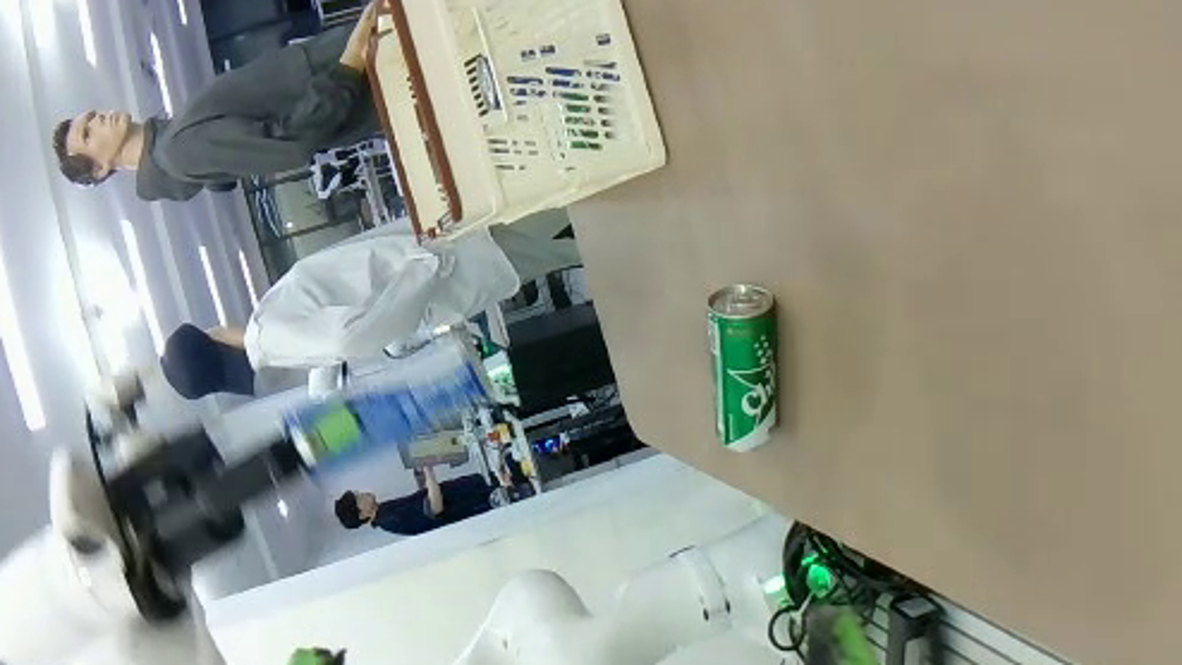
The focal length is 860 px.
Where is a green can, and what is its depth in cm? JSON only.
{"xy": [745, 367], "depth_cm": 66.9}
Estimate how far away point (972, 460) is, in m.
0.477
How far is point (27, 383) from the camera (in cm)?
296.5
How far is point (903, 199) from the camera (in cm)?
46.4
